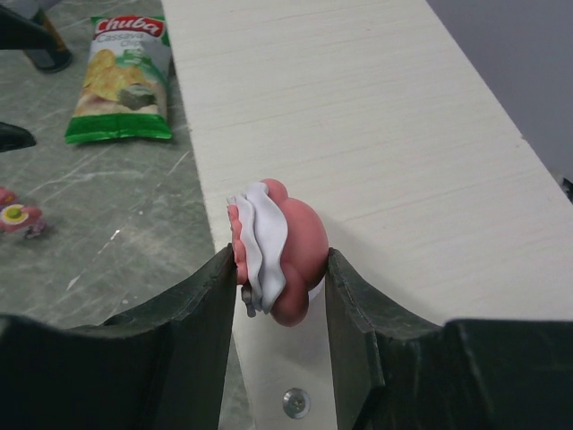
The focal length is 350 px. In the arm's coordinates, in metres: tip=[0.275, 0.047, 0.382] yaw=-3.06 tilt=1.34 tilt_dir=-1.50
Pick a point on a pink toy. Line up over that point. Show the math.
Pink toy: at (279, 235)
Where the gripper would land: (280, 256)
Error right in the image ≈ 0.000 m
Error up in the image ≈ -0.002 m
Image right, in the arm's axes = (cos(yaw), sin(yaw)) = (cos(-3.06), sin(-3.06)) = (-0.997, -0.082)
Image up, in the arm's axes = (-sin(yaw), cos(yaw)) = (0.082, -0.997)
Move = error right · image right + error up · image up = 0.000 · (-0.997, -0.082) + (-0.002) · (0.082, -0.997) = (0.000, 0.002) m
Target = tip + move = (0.275, 0.047) + (0.000, 0.002) = (0.275, 0.049) m
Length of the move = √(0.000² + 0.002²) = 0.002 m
Lined up before moving (within 0.02 m)? 0.002 < 0.02, so yes
